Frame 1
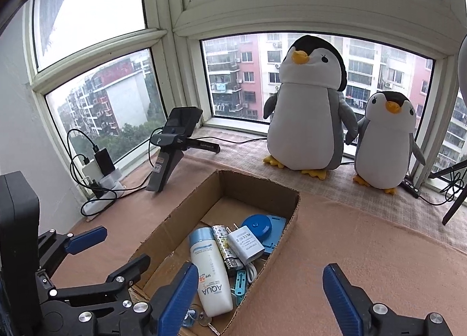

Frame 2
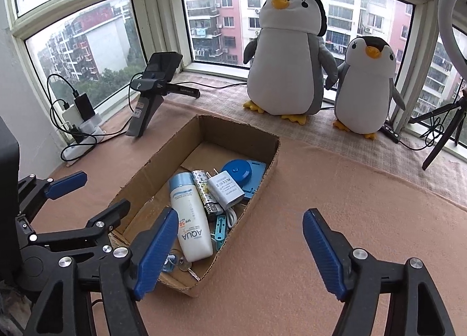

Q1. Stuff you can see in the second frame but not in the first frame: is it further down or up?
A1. down

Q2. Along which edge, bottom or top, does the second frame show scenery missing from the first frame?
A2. bottom

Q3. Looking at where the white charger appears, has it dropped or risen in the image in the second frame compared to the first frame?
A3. risen

